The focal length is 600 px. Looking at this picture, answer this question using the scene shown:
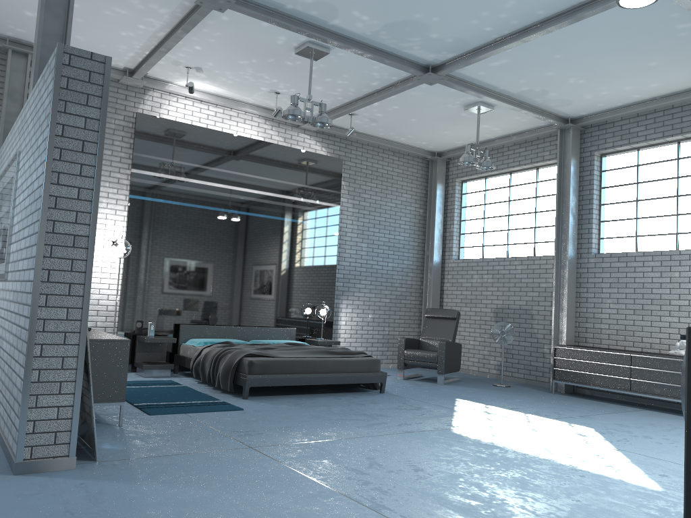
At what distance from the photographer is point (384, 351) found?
10.6m

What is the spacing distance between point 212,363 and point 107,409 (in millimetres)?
1667

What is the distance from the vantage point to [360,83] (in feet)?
26.1

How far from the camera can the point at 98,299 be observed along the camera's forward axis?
25.8 feet

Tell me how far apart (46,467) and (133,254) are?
16.0 feet

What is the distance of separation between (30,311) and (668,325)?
24.0 feet

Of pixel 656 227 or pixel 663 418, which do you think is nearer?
pixel 663 418

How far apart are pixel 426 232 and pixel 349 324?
7.71ft

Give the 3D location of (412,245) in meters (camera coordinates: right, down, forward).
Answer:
(1.24, -0.24, 11.05)

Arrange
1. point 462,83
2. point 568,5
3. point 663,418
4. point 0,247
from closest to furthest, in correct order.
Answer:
1. point 0,247
2. point 568,5
3. point 663,418
4. point 462,83

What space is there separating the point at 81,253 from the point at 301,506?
195cm

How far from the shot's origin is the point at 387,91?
8.01 meters

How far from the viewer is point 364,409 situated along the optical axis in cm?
618

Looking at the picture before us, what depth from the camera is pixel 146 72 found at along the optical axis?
7.66m

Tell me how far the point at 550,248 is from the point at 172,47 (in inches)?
246

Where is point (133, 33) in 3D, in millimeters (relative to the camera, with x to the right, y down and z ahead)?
(-2417, -2571, 6817)

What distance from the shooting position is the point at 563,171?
891cm

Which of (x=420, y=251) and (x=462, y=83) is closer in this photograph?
(x=462, y=83)

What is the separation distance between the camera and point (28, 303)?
3.55m

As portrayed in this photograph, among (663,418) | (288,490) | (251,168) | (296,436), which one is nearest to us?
(288,490)

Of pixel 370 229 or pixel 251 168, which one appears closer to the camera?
pixel 251 168

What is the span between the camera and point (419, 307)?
11.1 m

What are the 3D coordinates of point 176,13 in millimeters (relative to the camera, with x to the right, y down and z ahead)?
(-1770, -2576, 6268)
